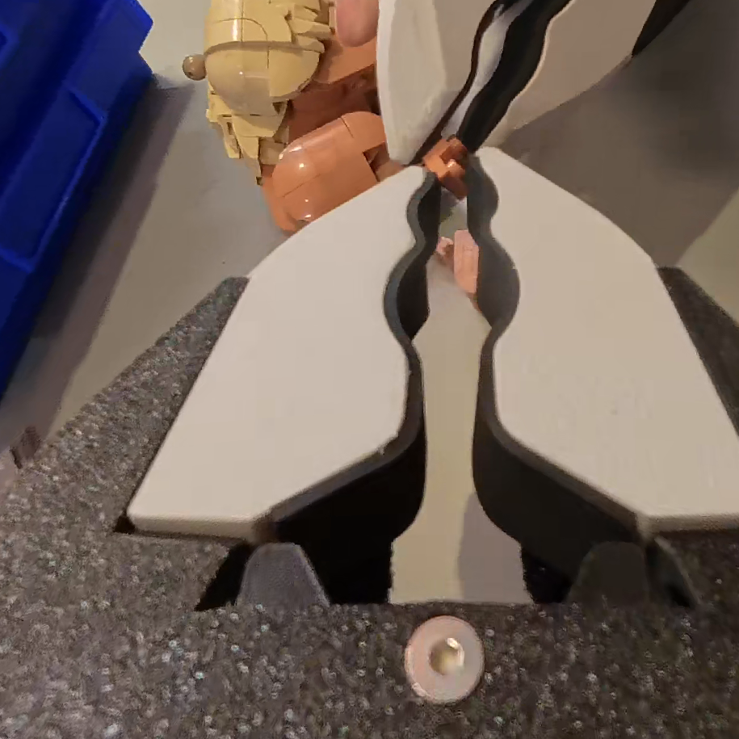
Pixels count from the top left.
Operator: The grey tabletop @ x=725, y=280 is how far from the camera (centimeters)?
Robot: 18.5 centimeters
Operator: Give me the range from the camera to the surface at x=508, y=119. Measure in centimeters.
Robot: 13.2 centimeters
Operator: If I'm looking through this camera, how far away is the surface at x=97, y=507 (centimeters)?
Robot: 7.4 centimeters
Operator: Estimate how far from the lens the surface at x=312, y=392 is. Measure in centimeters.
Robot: 8.1 centimeters
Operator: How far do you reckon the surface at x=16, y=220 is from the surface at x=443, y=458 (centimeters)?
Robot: 19.1 centimeters
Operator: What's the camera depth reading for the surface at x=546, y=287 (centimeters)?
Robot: 9.0 centimeters
